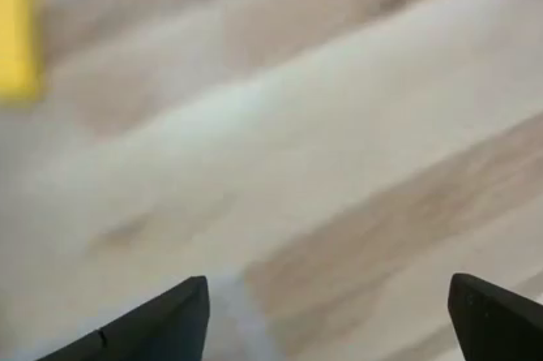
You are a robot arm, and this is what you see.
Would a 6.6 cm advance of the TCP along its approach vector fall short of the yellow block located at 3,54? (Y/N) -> Y
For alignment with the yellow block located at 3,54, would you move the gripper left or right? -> left
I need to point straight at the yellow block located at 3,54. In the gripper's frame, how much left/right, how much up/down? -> 14.7 cm left, then 6.3 cm up
